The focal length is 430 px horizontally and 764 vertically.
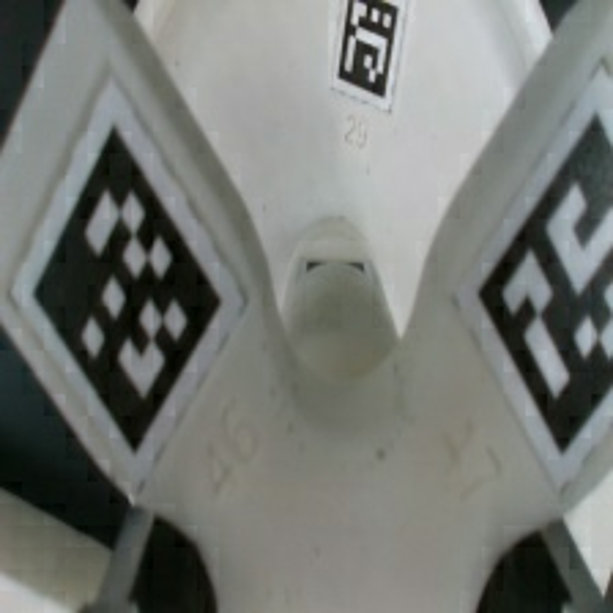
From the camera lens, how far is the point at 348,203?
0.593 feet

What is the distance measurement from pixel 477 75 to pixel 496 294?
129 mm

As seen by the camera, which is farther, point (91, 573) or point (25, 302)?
point (91, 573)

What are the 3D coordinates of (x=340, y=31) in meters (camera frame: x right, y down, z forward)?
(0.012, -0.060, 0.172)

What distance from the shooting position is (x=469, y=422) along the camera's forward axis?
6.4 cm

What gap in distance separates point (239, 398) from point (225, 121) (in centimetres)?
12.5

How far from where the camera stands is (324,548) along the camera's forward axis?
0.233 ft

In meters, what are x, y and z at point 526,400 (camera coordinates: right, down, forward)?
(0.031, 0.008, 0.062)

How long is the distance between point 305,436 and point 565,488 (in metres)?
0.039

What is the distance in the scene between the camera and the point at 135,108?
0.056 metres

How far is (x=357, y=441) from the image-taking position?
0.067 metres

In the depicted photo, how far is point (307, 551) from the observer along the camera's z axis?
0.234 feet

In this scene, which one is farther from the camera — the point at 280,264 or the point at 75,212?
the point at 280,264

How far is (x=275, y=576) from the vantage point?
0.239 ft

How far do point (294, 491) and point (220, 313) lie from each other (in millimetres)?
21

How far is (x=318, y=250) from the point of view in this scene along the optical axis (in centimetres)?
15.4

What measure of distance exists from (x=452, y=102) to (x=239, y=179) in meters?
0.088

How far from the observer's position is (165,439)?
0.217 feet

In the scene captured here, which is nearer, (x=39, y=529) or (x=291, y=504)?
(x=291, y=504)

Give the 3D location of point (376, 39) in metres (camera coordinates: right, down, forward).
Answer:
(0.026, -0.058, 0.172)
